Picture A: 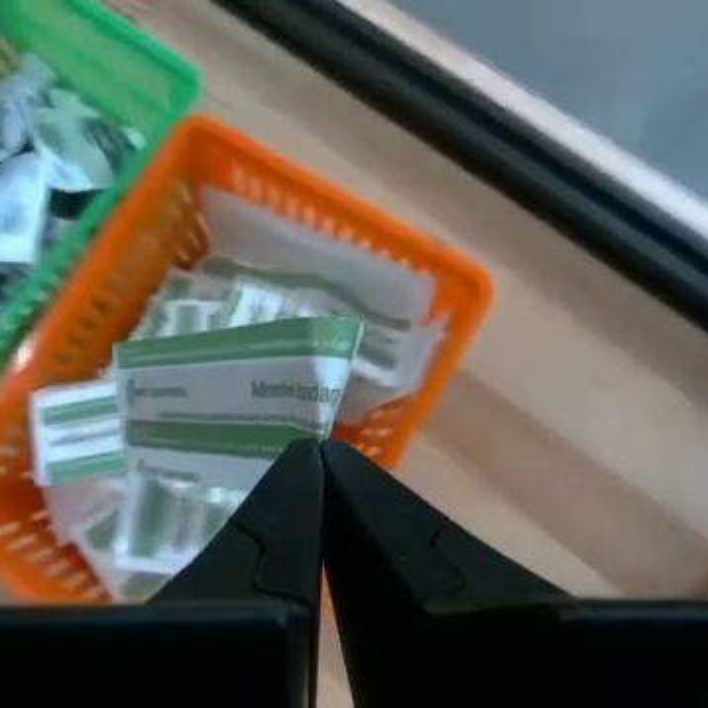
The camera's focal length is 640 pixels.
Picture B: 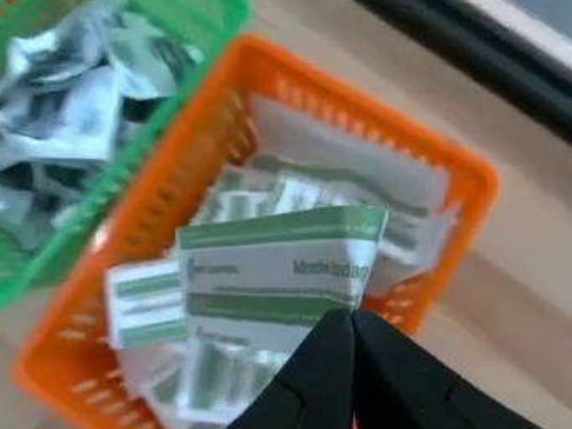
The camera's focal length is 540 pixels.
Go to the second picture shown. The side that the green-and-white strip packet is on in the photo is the left.
